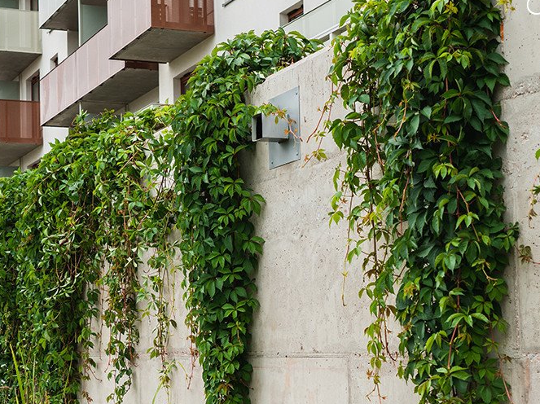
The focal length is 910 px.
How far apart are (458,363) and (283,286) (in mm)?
2018

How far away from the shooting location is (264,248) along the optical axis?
633cm

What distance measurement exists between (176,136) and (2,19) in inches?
803

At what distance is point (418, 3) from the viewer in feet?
15.0

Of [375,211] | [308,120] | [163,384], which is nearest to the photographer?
[375,211]

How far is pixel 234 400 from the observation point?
6334 millimetres

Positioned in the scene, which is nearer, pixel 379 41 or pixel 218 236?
pixel 379 41

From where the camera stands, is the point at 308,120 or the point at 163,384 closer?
the point at 308,120

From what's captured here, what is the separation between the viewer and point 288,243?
6.05 m

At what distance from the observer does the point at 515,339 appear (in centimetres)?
420

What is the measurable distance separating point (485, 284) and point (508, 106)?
2.74 ft

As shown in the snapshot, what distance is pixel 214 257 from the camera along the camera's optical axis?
253 inches

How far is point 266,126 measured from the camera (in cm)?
616

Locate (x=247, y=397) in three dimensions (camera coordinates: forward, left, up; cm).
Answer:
(639, 16, -139)

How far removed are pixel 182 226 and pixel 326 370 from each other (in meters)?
1.75

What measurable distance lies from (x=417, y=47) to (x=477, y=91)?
0.36 m

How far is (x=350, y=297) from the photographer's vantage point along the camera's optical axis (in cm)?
536

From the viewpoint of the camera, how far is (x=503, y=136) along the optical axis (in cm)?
430

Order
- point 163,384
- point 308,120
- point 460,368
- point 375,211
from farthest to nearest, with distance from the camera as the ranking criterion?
point 163,384 > point 308,120 > point 375,211 > point 460,368

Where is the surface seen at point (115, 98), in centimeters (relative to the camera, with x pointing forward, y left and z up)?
(2083, 355, 237)

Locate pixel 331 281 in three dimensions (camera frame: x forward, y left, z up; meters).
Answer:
(5.57, -0.38, -0.49)

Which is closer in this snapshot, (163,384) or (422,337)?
(422,337)

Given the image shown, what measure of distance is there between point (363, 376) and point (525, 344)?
1272mm
